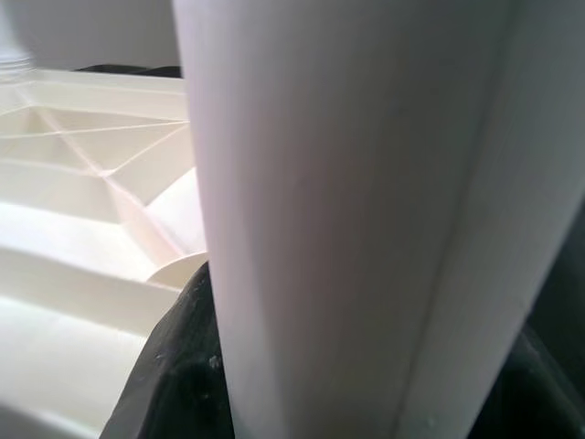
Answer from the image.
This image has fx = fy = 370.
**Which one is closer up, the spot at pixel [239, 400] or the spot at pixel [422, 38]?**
spot at pixel [422, 38]

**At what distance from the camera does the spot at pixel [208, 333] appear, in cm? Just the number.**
6.1

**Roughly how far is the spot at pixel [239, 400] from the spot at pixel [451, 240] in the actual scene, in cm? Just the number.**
4.3

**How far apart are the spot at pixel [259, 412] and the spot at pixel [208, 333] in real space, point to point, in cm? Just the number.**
1.5

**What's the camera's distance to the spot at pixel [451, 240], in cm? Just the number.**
4.9

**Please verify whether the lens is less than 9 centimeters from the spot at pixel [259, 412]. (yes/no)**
Yes.

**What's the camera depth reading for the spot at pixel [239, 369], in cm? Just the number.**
6.1

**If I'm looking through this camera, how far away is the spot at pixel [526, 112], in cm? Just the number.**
4.3

